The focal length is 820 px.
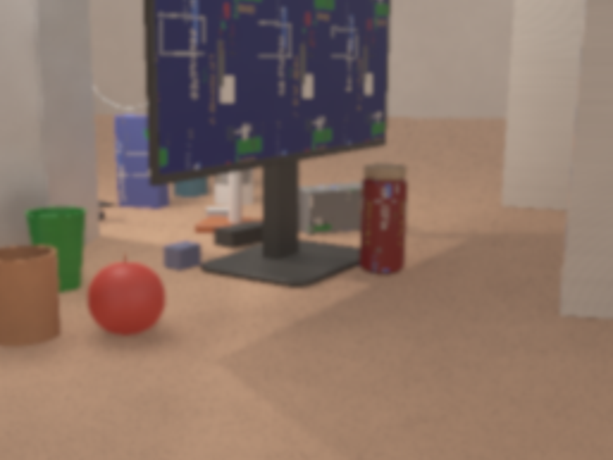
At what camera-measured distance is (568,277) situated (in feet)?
2.884

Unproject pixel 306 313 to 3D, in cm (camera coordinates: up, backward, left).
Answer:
(-9.2, -89.3, 0.0)

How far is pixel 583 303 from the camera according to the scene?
2.893ft

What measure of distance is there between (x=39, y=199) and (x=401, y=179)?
1.541ft

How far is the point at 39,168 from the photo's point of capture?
1.044 metres

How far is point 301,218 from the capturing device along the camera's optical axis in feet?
4.353

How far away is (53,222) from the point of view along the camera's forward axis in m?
0.935

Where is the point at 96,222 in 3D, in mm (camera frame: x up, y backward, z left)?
(11, -1277, 331)

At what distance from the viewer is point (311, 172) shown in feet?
6.881

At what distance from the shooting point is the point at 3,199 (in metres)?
1.053

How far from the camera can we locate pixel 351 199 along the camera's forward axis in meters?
1.334
